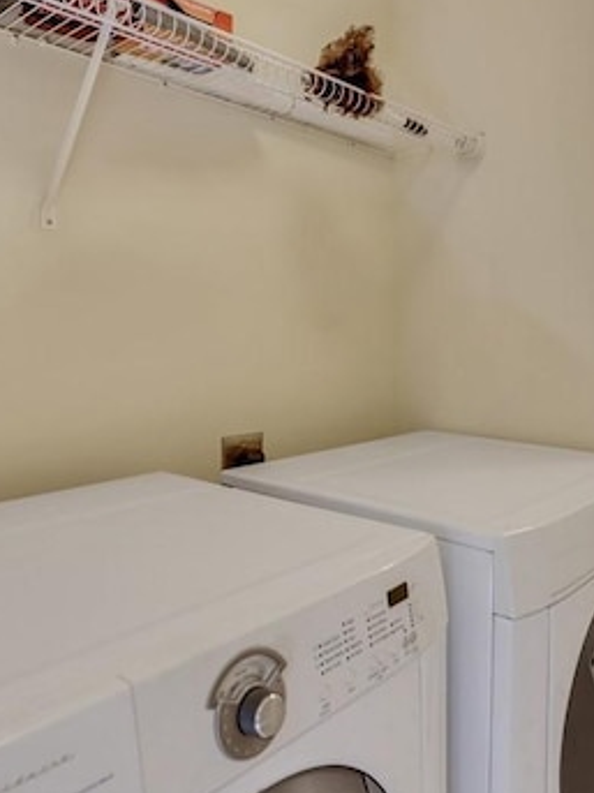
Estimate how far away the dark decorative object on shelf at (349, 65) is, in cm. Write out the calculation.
Edge pixels: (356, 25), (356, 117)
Real size ≈ 21.3 cm
Apparent size = 117 − 25 = 92 px
Focal length ≈ 670 px
Depth = focal length × real size ÷ apparent size = 670 × 21.3 ÷ 92 = 155.1 cm
